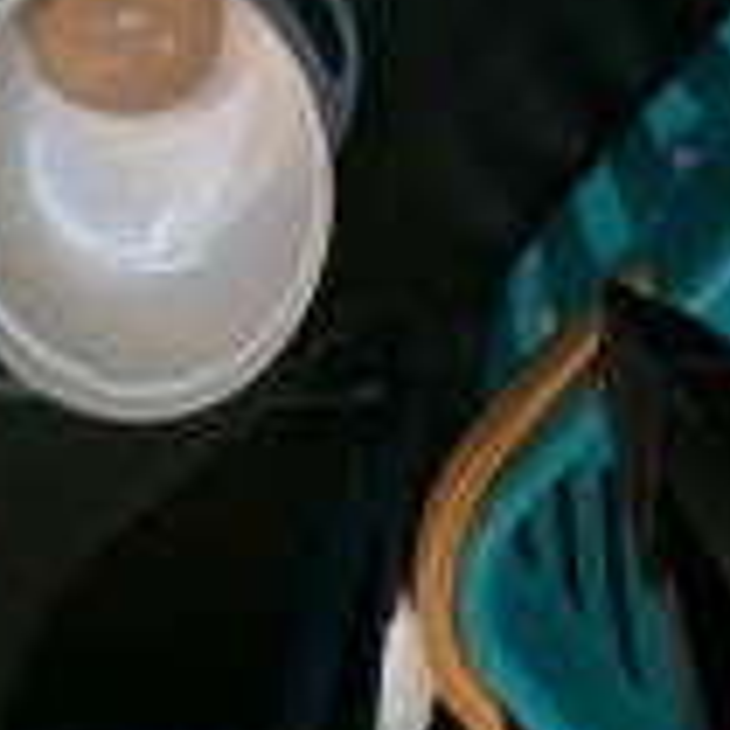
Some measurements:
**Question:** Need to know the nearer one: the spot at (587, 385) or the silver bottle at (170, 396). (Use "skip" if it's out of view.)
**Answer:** skip

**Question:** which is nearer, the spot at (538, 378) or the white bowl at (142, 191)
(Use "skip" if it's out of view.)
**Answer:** spot at (538, 378)

